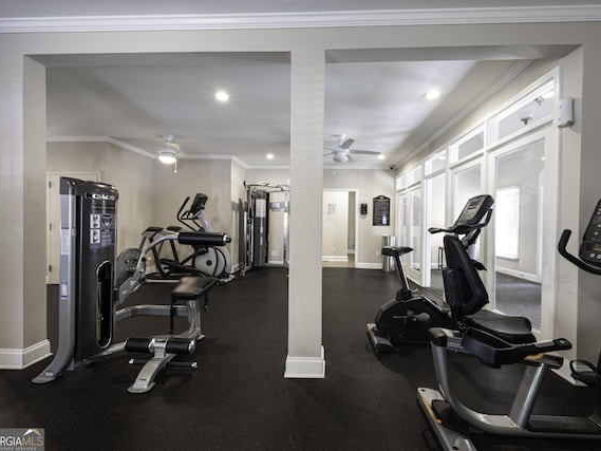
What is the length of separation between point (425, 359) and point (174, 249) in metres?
4.46

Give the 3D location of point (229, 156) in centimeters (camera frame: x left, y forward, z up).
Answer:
(155, 600, 153)

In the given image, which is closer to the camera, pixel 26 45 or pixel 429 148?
pixel 26 45

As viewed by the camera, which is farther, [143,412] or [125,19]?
[125,19]

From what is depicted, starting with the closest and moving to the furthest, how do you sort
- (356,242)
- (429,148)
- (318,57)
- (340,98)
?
(318,57) → (340,98) → (429,148) → (356,242)

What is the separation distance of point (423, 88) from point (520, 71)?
2.86ft

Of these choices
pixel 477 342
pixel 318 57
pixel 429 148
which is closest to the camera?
pixel 477 342

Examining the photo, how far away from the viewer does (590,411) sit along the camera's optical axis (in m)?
1.57

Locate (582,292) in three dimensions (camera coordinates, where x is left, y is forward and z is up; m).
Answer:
(-2.04, 1.80, -0.48)

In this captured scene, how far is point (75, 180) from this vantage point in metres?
1.97

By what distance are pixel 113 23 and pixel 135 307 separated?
7.59ft

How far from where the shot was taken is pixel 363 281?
17.3ft

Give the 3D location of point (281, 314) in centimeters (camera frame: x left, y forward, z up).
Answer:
(23, 342, -114)

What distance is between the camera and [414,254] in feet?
19.3

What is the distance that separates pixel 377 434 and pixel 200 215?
4395 millimetres

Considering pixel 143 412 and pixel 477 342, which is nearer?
pixel 477 342

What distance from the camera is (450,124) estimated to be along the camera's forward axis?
3808 millimetres

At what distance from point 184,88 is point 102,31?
3.23 ft

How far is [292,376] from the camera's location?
1994mm

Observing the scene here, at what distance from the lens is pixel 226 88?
3078 millimetres

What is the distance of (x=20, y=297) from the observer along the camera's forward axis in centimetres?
225

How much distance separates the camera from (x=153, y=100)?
3.47 meters

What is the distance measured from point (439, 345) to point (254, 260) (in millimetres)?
5577
